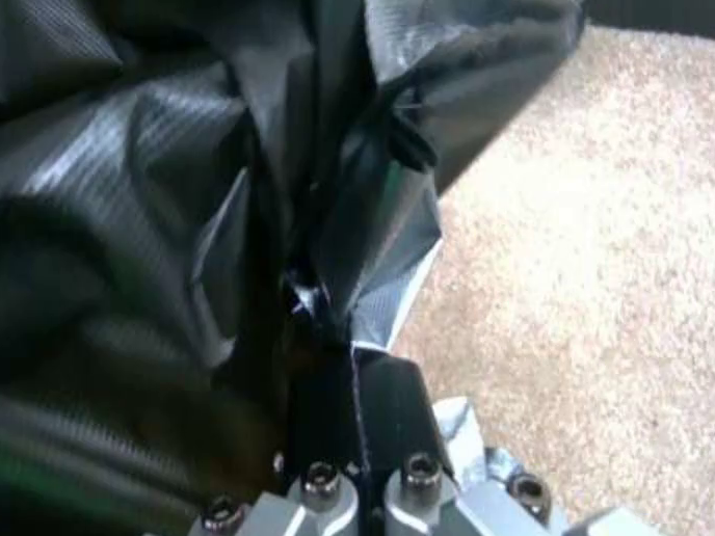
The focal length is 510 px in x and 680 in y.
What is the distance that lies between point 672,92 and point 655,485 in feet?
0.976

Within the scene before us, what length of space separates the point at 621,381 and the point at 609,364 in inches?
0.47

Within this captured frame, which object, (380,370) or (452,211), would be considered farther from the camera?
(452,211)

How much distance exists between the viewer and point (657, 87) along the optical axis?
509 mm

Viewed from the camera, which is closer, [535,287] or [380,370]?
[380,370]

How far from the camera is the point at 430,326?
0.380m

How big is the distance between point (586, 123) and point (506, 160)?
87 millimetres

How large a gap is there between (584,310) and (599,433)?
7.4 cm

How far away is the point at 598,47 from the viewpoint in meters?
0.527

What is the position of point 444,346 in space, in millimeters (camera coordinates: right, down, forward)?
(62, 43, 374)

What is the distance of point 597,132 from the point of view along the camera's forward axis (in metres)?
0.479

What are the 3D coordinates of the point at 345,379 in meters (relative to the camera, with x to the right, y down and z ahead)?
(-0.003, 0.019, 0.116)

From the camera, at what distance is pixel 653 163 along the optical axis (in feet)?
1.537

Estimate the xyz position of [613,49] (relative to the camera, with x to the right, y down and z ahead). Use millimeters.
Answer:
(248, -159, 527)

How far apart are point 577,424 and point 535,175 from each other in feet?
0.548

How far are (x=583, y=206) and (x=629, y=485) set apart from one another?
0.175m

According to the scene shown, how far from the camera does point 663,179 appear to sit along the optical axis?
0.462 metres

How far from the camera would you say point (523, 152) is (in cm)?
46.1

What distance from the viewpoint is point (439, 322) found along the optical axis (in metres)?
0.382

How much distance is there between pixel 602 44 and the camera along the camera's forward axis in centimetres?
52.9
